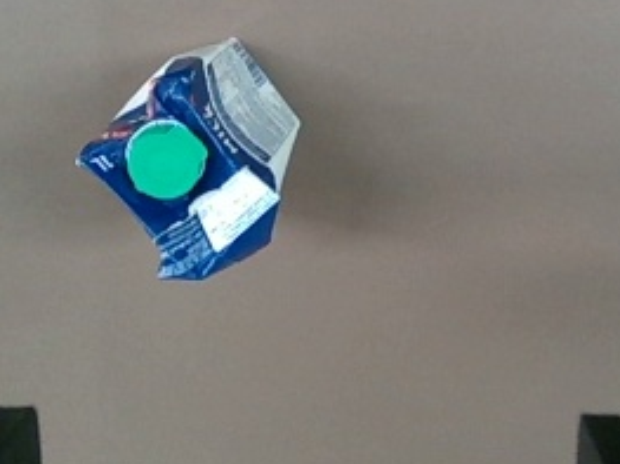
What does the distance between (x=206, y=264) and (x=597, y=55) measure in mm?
303

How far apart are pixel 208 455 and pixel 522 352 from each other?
222 millimetres

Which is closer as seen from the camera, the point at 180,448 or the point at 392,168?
the point at 392,168

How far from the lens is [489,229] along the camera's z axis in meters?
0.596

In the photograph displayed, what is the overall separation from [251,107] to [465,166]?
0.156 metres

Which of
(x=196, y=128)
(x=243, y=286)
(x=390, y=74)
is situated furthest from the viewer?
(x=243, y=286)

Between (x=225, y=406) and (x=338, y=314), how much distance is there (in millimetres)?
99

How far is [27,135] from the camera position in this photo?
584 mm

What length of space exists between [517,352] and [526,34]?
214 mm

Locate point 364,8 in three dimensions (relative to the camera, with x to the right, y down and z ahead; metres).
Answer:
(0.034, -0.139, 0.555)

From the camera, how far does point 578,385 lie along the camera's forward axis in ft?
2.056

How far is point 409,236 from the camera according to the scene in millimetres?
598

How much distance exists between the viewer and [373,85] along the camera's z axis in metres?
0.569

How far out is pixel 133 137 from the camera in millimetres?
391

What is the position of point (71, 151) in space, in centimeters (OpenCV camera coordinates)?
(-14.9, -5.2, 58.6)

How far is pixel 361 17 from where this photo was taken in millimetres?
557

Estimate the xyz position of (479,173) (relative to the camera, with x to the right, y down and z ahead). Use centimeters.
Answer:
(11.0, -3.8, 58.4)

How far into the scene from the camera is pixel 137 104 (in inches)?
18.45

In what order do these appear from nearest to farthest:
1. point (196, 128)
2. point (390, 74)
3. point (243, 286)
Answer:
1. point (196, 128)
2. point (390, 74)
3. point (243, 286)

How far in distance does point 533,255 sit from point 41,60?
1.110 feet

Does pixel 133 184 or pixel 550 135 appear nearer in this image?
pixel 133 184

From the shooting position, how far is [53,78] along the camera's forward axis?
0.573 meters

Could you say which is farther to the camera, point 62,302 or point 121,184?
point 62,302
